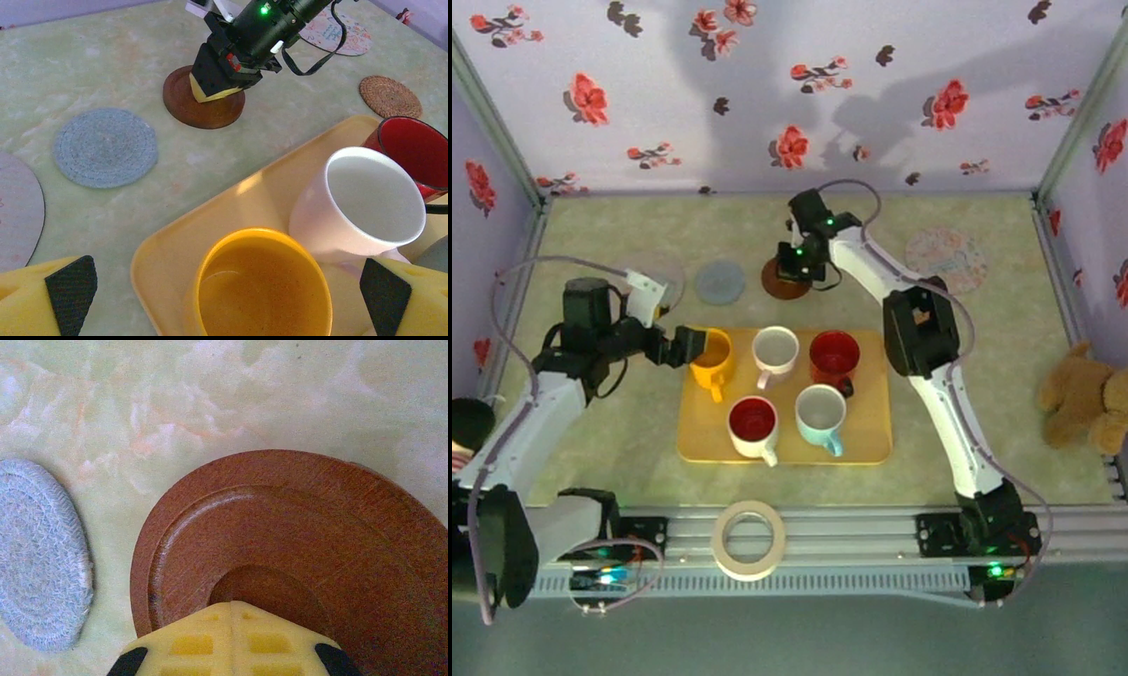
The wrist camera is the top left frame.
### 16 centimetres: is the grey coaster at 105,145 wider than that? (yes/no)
no

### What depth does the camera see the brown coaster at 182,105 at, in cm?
33.8 centimetres

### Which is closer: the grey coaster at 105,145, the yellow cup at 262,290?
the yellow cup

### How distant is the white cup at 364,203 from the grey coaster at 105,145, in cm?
26.7 centimetres

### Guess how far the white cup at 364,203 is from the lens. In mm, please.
251 millimetres

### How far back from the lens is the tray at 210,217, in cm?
27.5 centimetres

